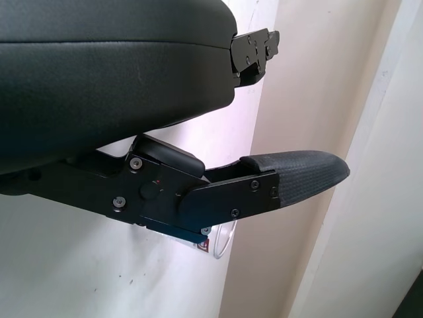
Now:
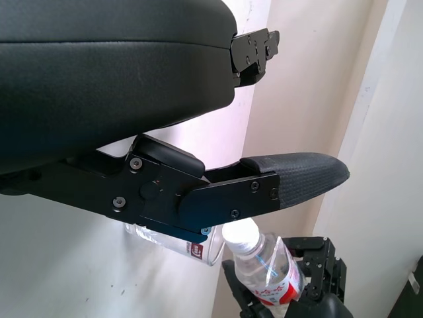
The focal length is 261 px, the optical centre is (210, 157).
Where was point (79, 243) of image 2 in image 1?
[86, 235]
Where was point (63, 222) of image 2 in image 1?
[69, 216]
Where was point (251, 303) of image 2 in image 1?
moved
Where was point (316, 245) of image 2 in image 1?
moved
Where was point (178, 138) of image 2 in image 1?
[185, 129]
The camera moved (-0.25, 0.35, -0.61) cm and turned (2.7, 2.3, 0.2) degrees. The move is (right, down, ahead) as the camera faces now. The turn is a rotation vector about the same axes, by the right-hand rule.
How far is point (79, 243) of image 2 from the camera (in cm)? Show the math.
Same point in image 1: (86, 235)
Lens distortion: small
With the camera's turn undone = (86, 235) rotated by (-2.7, -2.3, -0.2) degrees = (71, 251)
Shift in x = 71 - 79 = -8 px, too small to triangulate
Estimated depth ≈ 18.4 cm
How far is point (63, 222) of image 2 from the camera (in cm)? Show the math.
Same point in image 1: (69, 216)
Lens distortion: small
With the camera's turn undone = (69, 216) rotated by (-2.7, -2.3, -0.2) degrees = (54, 231)
Shift in x = 54 - 63 = -9 px, too small to triangulate
Estimated depth ≈ 16.7 cm
